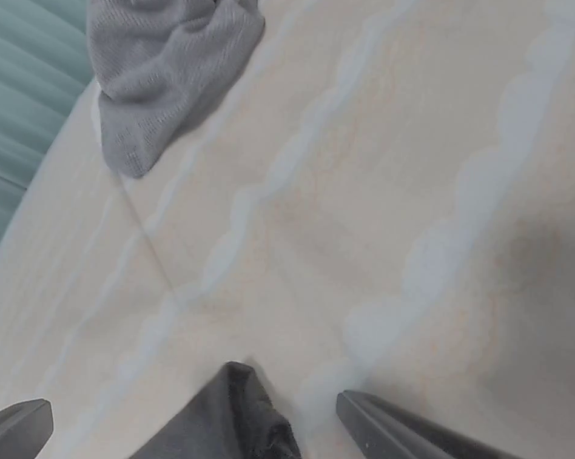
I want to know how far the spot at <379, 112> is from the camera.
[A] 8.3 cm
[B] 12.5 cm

B

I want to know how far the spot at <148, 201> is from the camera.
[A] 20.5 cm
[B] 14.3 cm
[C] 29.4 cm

A

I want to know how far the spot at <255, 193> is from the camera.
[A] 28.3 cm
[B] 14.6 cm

B

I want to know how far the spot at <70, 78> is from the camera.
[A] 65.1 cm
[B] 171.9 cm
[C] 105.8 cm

C

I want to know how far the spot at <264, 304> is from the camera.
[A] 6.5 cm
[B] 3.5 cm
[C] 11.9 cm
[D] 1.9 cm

C

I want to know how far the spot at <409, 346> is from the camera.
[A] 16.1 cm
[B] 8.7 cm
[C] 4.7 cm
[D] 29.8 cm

B

